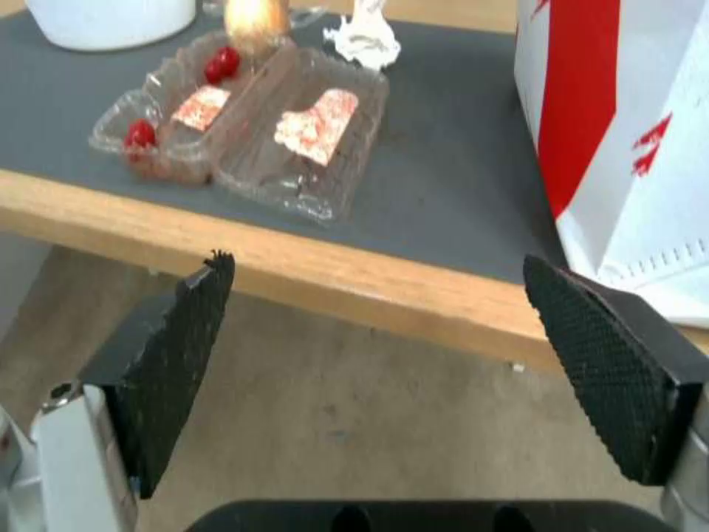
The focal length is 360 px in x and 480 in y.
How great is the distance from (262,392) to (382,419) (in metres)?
0.35

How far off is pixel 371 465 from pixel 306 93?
0.78 m

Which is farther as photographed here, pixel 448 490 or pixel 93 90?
pixel 448 490

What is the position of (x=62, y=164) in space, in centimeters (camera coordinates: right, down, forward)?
(-26.0, -6.5, 31.4)

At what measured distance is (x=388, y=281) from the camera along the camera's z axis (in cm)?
24.7

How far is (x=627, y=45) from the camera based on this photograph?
0.17 metres

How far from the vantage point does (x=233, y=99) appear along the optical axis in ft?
1.24

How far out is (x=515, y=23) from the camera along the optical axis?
0.55m

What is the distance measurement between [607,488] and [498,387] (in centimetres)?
32.1

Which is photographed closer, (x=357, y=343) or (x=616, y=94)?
(x=616, y=94)

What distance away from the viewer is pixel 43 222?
0.928 ft

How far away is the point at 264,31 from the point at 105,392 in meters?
0.44

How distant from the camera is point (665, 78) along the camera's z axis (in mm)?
163

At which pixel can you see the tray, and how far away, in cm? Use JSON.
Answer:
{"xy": [252, 126], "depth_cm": 34.7}

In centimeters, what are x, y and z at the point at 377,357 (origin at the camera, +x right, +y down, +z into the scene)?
(6.7, 22.3, 112.5)

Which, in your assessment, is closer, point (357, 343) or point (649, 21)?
point (649, 21)

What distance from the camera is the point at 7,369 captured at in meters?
1.04

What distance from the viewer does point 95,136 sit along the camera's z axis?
0.31m
